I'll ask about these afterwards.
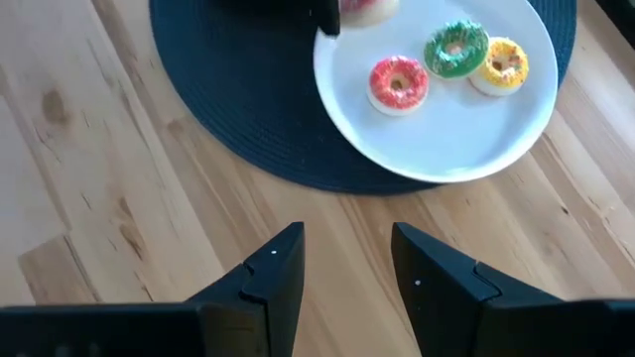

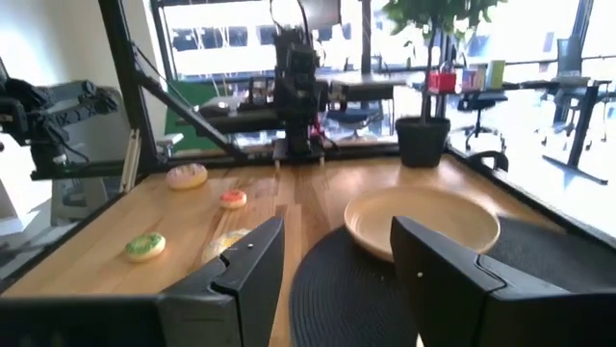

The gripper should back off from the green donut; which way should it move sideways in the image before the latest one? left
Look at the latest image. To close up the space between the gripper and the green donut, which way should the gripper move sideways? left
